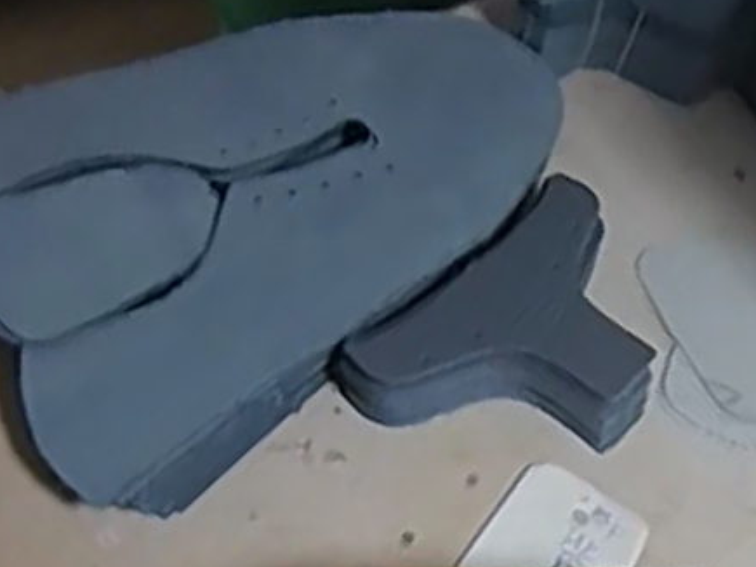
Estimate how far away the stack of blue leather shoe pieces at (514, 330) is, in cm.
50.6
